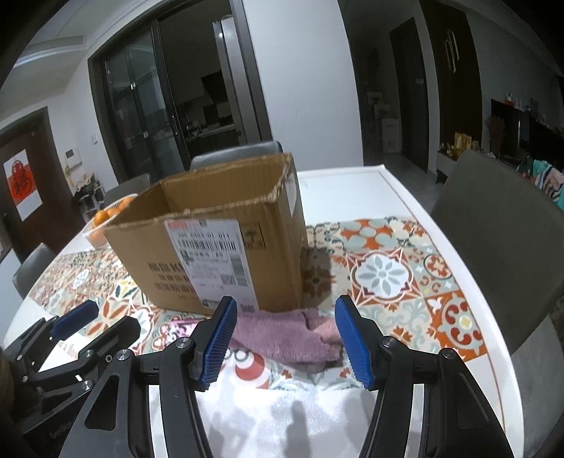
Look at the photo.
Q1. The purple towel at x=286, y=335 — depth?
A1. ~177 mm.

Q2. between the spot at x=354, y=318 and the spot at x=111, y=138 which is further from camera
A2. The spot at x=111, y=138.

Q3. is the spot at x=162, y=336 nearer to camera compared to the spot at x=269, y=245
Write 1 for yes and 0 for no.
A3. 0

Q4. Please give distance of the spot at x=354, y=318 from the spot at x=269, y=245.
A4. ~94 mm.

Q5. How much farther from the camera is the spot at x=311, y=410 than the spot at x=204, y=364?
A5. ~85 mm.

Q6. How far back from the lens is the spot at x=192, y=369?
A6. ~65 mm.

